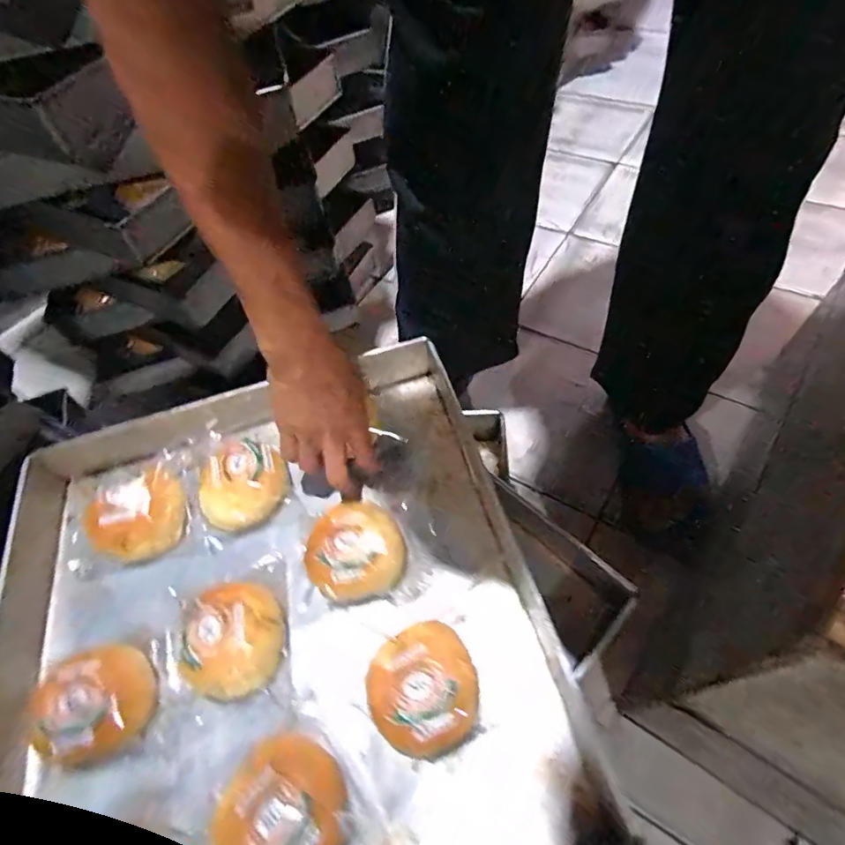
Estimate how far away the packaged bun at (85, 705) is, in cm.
41.2
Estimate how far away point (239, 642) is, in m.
0.410
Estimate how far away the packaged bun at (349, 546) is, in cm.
46.6
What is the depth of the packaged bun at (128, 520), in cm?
51.3
